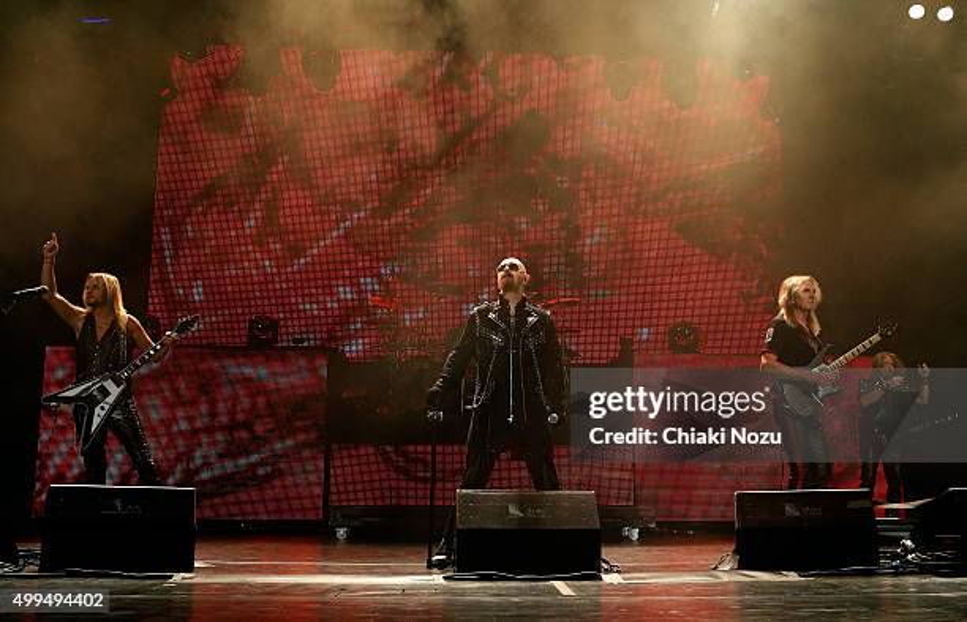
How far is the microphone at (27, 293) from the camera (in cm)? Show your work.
Edges: (10, 296), (48, 289)
Actual size across the line of sight: about 21.1 cm
Size in the image = sqrt((48 - 10)^2 + (296 - 289)^2) = 39 px
Focal length: about 960 px
Distance from the camera = focal length * actual size / size in the image = 960 * 21.1 / 39 = 519.4 cm
